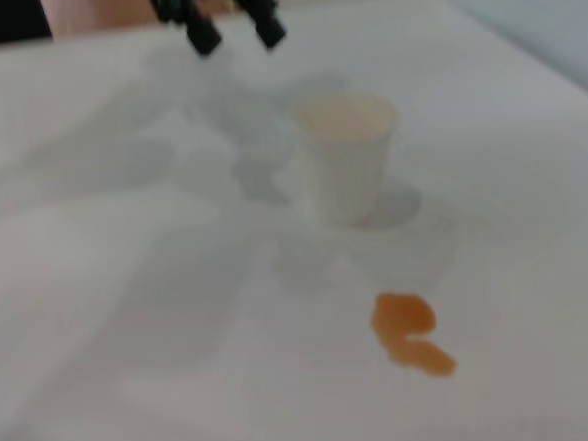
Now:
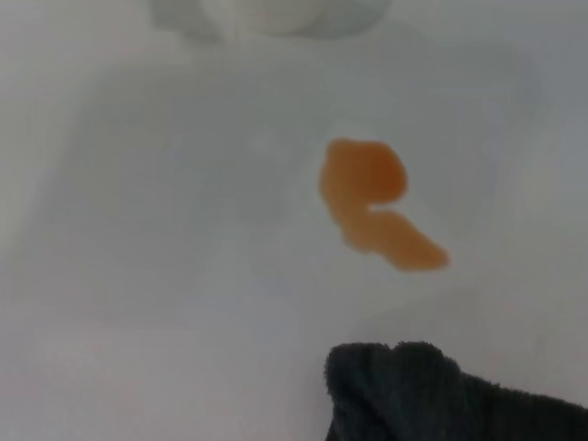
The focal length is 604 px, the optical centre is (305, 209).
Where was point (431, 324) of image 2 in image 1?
[455, 419]
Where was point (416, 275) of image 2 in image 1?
[443, 385]
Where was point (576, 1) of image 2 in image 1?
[560, 204]
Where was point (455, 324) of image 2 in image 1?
[473, 420]
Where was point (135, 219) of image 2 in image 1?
[240, 340]
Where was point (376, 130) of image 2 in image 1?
[412, 286]
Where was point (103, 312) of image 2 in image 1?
[216, 400]
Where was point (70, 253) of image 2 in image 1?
[195, 360]
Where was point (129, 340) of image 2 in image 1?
[234, 419]
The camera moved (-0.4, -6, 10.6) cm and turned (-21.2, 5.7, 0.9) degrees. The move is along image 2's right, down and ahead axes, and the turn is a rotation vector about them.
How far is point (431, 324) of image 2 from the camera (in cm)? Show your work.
Match in image 1: (455, 419)
Lens distortion: small
Corrected for the turn = (455, 419) rotated by (21.2, -5.7, -0.9) degrees = (387, 184)
Disparity in y = 184 − 324 = -140 px
Pixels from centre = 184 − 209 = -25 px
Depth = (focal length × move down − pixels from centre × move ahead) ÷ disparity = (604 × (-6) − (-25) × 10.6) ÷ (-140) = (-3624 − (-265)) ÷ (-140) = -3359 ÷ (-140) = 24.0 cm
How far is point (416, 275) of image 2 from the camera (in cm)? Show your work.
Match in image 1: (443, 385)
Lens distortion: small
Corrected for the turn = (443, 385) rotated by (21.2, -5.7, -0.9) degrees = (377, 154)
Disparity in y = 154 − 275 = -121 px
Pixels from centre = 154 − 209 = -55 px
Depth = (focal length × move down − pixels from centre × move ahead) ÷ disparity = (604 × (-6) − (-55) × 10.6) ÷ (-121) = (-3624 − (-583)) ÷ (-121) = -3041 ÷ (-121) = 25.1 cm
